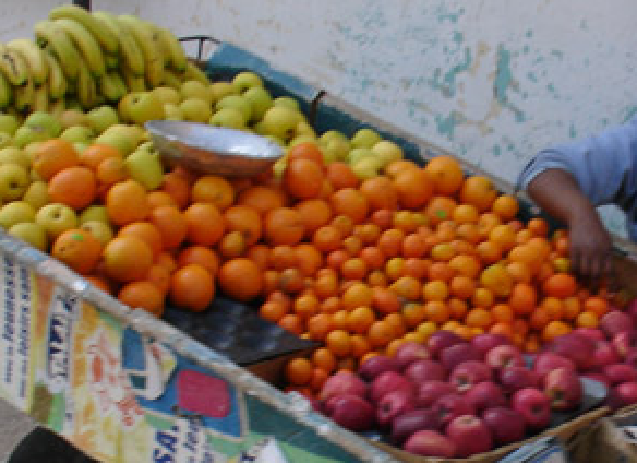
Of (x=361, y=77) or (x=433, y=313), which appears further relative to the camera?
(x=361, y=77)

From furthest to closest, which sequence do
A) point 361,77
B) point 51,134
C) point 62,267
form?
point 361,77 > point 51,134 > point 62,267

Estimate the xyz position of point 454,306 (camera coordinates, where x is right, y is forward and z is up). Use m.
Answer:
(0.31, 3.13, -0.17)

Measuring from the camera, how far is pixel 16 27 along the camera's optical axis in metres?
5.93

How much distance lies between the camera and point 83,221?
10.2 ft

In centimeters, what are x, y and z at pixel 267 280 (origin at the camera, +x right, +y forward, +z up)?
(-11, 318, -11)

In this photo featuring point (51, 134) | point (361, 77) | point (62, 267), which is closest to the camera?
point (62, 267)

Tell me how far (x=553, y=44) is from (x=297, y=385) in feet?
6.26

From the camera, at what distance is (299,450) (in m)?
2.45

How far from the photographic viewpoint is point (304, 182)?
11.0 ft

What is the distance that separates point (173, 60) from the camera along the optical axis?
4047 millimetres

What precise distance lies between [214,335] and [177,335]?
13.8 inches

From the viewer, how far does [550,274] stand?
10.7ft

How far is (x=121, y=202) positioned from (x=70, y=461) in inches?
22.5

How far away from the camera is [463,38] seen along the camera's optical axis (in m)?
4.61

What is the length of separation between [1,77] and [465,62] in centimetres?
158

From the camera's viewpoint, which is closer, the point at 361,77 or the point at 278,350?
the point at 278,350

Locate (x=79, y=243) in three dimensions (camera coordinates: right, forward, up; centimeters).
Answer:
(-49, 296, -3)

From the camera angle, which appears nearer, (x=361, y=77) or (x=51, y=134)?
(x=51, y=134)

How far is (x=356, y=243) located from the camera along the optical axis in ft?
10.7

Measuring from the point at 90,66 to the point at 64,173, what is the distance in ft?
2.35

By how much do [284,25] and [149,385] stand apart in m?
2.64

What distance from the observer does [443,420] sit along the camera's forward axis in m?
2.59
